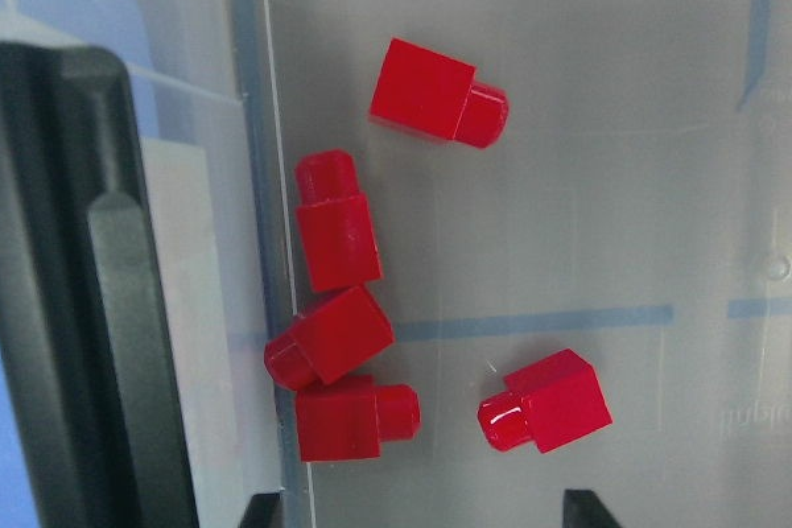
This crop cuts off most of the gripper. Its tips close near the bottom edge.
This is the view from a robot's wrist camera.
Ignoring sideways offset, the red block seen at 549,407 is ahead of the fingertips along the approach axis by 5.0 inches.
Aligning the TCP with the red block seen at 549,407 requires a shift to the right.
